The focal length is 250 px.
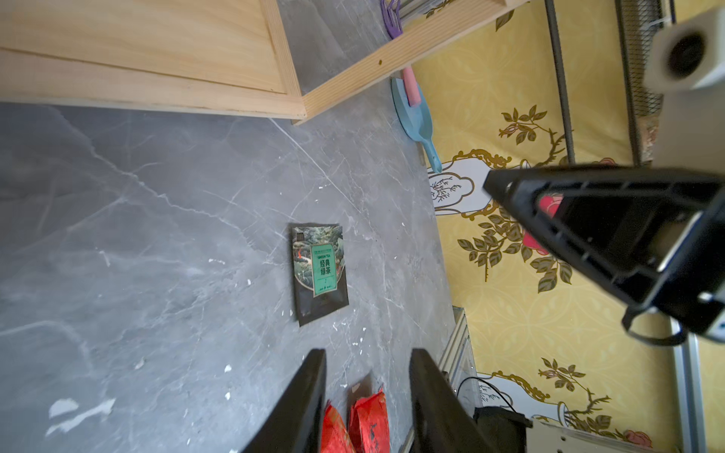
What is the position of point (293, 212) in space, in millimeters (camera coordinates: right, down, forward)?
(-73, -7, 263)

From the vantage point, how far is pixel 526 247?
59.5 centimetres

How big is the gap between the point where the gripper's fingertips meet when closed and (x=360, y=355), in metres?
0.249

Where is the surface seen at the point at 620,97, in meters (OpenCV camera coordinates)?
(0.476, -0.211, 0.467)

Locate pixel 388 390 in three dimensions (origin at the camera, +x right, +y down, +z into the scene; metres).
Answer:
(0.035, 0.226, 0.358)

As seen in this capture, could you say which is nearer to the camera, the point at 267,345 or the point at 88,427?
the point at 88,427

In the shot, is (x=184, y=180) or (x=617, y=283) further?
(x=184, y=180)

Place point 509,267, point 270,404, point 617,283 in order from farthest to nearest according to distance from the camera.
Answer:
1. point 509,267
2. point 270,404
3. point 617,283

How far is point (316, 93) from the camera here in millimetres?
248

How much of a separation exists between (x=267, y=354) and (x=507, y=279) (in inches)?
23.77

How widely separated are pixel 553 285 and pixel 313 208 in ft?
1.950

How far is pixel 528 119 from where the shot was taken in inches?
21.64

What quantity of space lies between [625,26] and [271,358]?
0.674 metres

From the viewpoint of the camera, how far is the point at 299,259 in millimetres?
254

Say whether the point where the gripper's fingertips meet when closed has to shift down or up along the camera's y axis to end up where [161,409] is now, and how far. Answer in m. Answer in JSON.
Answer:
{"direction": "down", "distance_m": 0.060}

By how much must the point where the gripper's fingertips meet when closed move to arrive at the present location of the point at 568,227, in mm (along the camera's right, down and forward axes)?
(112, -46, 44)

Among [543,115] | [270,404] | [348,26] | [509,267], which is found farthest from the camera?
[509,267]

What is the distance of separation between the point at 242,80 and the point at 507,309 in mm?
712

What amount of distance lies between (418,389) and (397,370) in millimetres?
349

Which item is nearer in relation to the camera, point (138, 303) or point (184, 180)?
point (138, 303)

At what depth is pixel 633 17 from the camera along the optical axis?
1.320ft

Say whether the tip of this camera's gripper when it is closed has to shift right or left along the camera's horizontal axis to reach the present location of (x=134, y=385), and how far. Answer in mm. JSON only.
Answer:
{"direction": "left", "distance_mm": 135}

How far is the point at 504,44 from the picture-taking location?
548 millimetres

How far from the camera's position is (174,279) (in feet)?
0.561

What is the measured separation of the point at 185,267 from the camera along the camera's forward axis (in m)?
0.177

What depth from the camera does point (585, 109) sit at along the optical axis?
496mm

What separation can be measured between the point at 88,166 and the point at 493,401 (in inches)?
36.12
